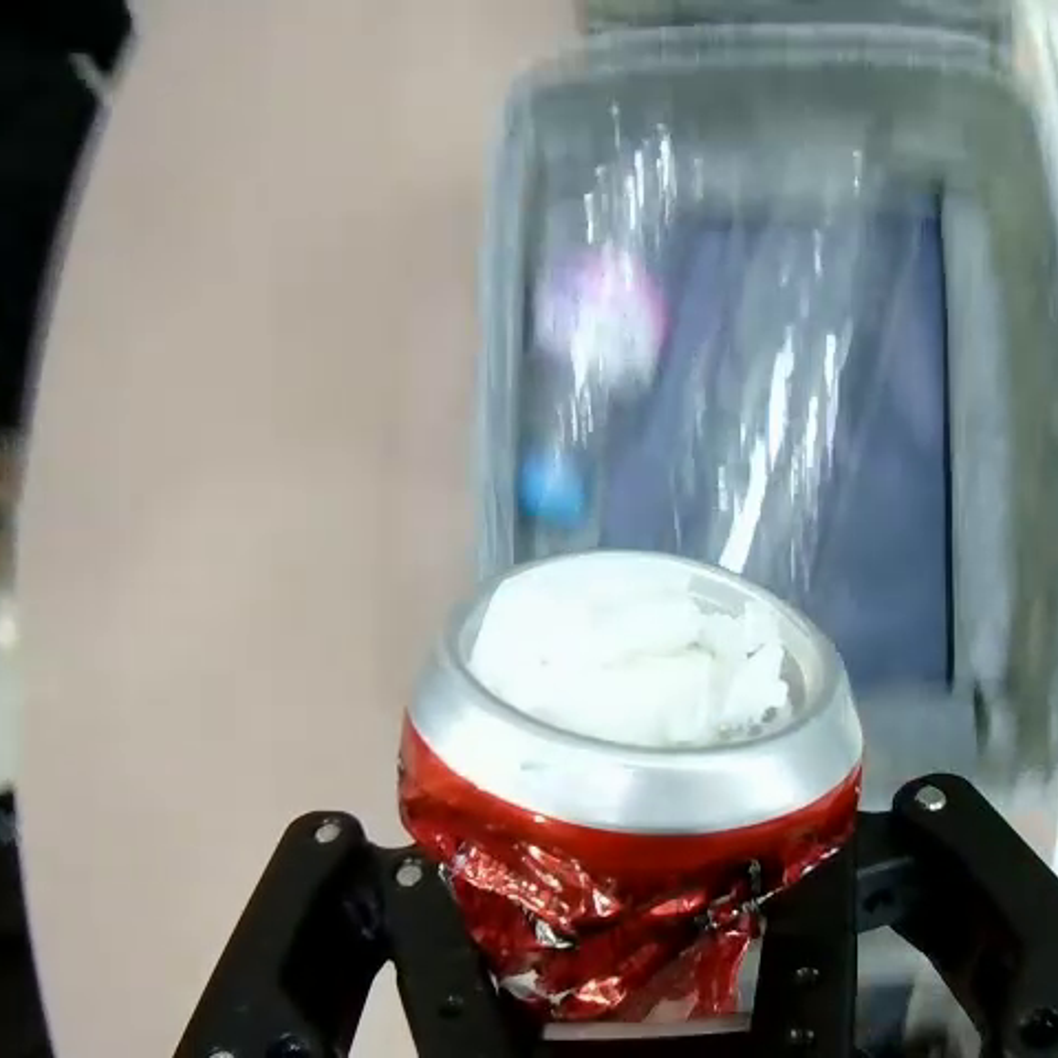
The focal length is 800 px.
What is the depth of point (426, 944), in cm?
9.4
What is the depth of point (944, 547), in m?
0.35
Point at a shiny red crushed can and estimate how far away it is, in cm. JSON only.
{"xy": [611, 869], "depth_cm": 9.5}
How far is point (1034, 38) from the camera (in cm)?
52.2
